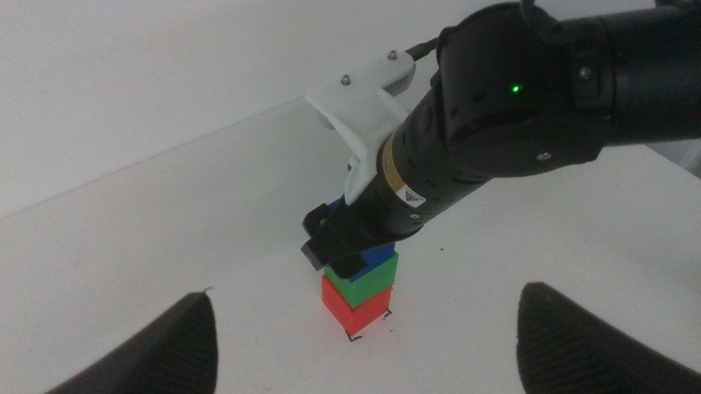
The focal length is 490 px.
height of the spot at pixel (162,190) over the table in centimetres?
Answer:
Its height is 0.0 cm.
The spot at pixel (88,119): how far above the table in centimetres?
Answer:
Its height is 9.0 cm.
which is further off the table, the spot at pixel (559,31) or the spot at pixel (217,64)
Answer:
It's the spot at pixel (559,31).
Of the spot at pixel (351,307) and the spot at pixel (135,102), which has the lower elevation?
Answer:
It's the spot at pixel (351,307).
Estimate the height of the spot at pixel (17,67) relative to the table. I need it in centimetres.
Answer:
Its height is 17.8 cm.
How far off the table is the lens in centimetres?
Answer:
It's 47.4 cm up.
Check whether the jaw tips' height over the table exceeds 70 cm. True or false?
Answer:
False.
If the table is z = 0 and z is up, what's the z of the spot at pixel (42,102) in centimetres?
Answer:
Its height is 13.1 cm.
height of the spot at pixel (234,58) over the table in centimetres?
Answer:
It's 9.7 cm up.
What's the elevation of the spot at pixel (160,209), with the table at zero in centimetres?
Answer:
Its height is 0.0 cm.
